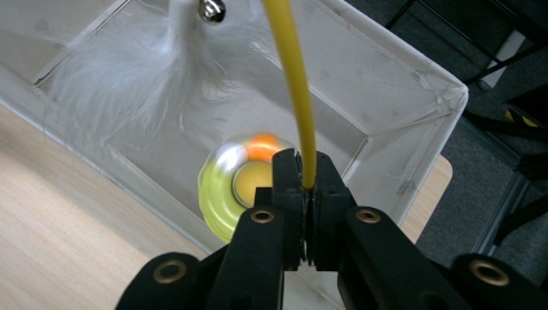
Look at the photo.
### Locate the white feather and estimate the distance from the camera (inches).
<122, 84>, 16.6 inches

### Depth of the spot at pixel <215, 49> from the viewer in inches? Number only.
17.7

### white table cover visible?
No.

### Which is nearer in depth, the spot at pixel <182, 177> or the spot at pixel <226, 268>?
spot at pixel <226, 268>

